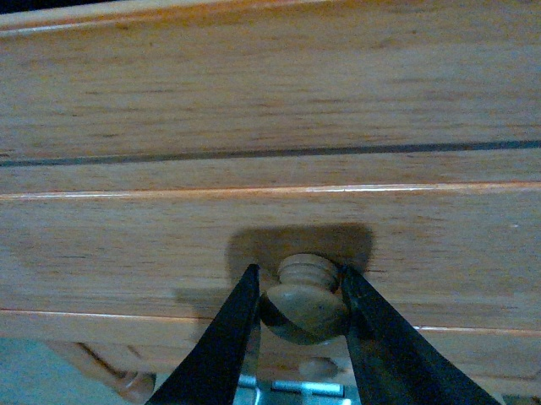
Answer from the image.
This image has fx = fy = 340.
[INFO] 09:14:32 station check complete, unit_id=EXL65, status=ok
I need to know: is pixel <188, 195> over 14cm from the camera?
No
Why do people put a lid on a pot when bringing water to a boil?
The lid traps heat and steam, so the water boils sooner.
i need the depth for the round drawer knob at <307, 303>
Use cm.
About 8.4cm from the camera.
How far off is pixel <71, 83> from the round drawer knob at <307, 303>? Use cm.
Just about 7.1cm.
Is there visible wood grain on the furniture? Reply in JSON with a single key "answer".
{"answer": "yes"}
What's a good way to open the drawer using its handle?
Grip the knob firmly from both sides and pull it straight out, slowly and evenly.
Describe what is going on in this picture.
Two dark gripper fingers reach up from the bottom of the view toward a piece of light wooden furniture. They are on either side of a rounded wooden knob, which casts a shadow on the panel behind it. A turned wooden leg can be seen near the bottom left.
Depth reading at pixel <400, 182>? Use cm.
Its depth is about 7.6cm.
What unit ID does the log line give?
EXL65
